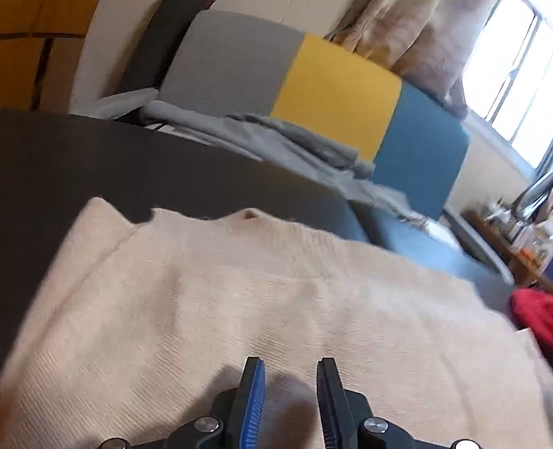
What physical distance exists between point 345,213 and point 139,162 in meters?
0.285

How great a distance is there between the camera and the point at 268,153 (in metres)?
0.774

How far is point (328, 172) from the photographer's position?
86.9 cm

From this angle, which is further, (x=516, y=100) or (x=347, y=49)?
(x=516, y=100)

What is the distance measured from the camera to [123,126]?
1.394 ft

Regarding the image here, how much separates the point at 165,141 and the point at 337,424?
0.432 m

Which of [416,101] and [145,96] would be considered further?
[416,101]

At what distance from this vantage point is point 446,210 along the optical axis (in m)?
1.100

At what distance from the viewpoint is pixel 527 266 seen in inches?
41.13

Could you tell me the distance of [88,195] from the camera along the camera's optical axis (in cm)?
23.7

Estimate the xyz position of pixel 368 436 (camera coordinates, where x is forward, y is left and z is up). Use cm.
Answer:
(6.3, -2.4, -5.4)

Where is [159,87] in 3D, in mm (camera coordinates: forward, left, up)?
(938, 398, 488)

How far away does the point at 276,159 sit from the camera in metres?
0.774

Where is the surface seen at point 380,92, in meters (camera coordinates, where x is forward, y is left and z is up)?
(0.963, -0.349, 0.476)

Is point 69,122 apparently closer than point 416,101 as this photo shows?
Yes

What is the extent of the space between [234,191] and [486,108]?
157.0 cm

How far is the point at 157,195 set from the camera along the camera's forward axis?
27.7cm

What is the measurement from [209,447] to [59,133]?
44.3 cm

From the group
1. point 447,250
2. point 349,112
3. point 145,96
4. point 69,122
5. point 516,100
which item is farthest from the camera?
point 516,100

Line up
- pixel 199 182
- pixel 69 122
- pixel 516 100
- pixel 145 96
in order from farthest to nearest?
pixel 516 100, pixel 145 96, pixel 69 122, pixel 199 182

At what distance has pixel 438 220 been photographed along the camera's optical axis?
1105 mm

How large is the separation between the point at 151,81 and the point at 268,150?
55.1 centimetres

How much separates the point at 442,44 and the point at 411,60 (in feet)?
0.476
